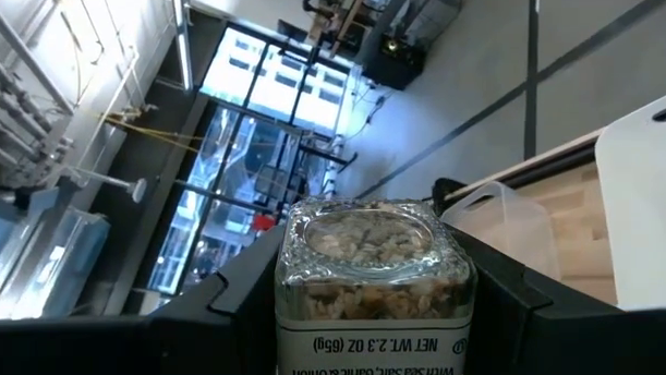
Question: Range to point (x=522, y=229), in meters? No need to be exact.
Answer: I'd say 0.5 meters.

Question: What's the camera's distance to point (x=160, y=44), in meters? No need to be exact.
Answer: I'd say 4.7 meters.

Question: distance from camera to point (x=280, y=212), in meters? No need to be exact.
Answer: Roughly 4.7 meters from the viewpoint.

Question: For this image, is point (x=435, y=337) less than 0.04 meters away from the camera? (Y/N)
Answer: N

